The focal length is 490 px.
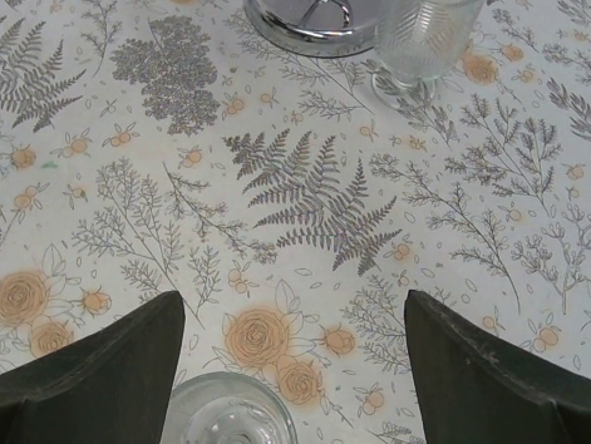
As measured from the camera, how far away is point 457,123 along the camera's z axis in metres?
0.411

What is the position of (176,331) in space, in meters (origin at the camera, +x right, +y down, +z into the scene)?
(-0.035, 0.032, 0.143)

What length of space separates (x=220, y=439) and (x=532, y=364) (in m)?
0.154

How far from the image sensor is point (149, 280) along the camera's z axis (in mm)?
352

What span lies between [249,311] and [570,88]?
0.336 metres

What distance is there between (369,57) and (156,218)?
232mm

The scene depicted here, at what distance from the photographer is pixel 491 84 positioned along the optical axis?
1.404 feet

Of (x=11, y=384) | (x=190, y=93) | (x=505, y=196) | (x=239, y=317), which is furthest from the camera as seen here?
(x=190, y=93)

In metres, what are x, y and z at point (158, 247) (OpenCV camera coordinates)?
(-0.100, 0.019, 0.362)

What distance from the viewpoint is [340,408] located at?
0.317 meters

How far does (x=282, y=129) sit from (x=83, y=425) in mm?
343

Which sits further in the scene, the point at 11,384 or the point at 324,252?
the point at 324,252

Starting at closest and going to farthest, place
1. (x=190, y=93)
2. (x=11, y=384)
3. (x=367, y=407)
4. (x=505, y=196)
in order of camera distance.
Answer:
(x=11, y=384) < (x=367, y=407) < (x=505, y=196) < (x=190, y=93)

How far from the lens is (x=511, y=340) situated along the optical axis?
1.104 ft

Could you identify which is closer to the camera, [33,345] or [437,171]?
[33,345]

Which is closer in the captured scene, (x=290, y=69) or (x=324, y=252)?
(x=324, y=252)

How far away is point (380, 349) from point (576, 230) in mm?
180

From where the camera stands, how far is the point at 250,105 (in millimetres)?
415

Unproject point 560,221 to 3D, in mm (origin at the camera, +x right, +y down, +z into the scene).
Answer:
(203, 0, 375)

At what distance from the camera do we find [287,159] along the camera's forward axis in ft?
1.293

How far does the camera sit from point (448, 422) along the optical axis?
10.7 centimetres

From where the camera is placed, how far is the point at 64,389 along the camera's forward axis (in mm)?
76

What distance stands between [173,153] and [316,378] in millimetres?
206
